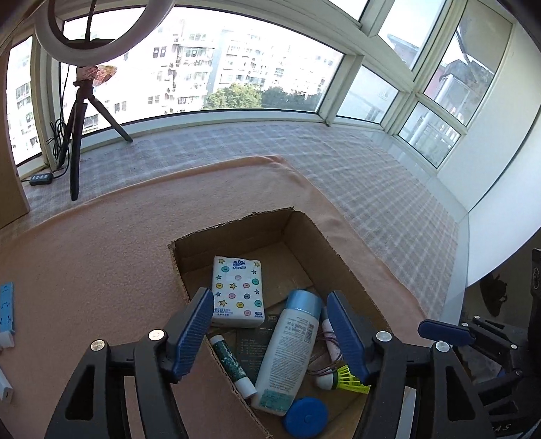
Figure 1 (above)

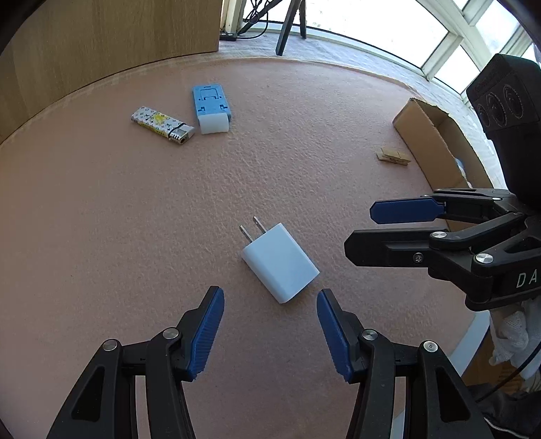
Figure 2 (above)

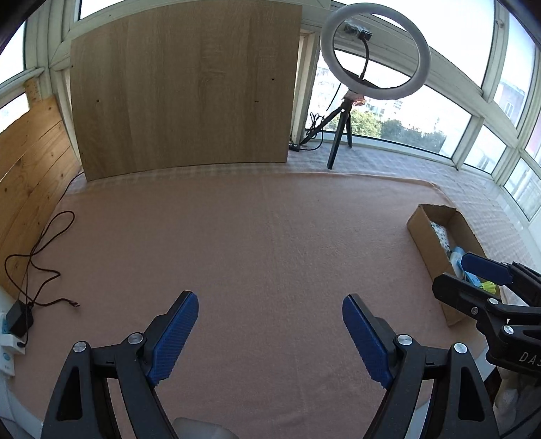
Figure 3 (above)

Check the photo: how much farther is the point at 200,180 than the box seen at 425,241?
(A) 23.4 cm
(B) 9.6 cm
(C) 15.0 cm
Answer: B
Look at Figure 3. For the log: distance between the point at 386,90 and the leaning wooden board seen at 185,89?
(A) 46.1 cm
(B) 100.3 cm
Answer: A
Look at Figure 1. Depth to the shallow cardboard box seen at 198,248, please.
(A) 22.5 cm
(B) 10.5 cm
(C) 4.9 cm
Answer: A
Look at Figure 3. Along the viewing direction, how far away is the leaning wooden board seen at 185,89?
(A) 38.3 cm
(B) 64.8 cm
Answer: A
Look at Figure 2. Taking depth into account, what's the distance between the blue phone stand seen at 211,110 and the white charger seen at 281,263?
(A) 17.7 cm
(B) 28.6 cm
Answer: A
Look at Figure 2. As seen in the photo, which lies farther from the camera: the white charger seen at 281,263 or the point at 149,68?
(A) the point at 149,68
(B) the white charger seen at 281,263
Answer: A
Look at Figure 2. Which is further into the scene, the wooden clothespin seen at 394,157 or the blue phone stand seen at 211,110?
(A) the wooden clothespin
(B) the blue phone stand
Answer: A
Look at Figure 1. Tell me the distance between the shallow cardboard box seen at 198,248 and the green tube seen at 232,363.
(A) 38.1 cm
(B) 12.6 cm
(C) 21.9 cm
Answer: B
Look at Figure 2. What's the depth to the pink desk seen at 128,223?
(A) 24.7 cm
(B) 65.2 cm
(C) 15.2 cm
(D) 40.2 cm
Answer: C
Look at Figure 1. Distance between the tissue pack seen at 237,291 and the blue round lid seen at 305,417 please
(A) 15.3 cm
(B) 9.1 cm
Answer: A
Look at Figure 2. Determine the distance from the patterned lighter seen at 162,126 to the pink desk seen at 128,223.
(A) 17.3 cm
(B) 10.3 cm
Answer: B
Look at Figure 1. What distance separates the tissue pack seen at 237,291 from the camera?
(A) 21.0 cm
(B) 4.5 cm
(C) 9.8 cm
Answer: A
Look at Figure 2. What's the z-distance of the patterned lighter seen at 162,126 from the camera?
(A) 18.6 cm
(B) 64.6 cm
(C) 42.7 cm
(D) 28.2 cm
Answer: A
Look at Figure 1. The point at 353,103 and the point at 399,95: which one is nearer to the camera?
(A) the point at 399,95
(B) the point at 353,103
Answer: B
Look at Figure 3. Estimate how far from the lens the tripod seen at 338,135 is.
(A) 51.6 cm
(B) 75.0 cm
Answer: A
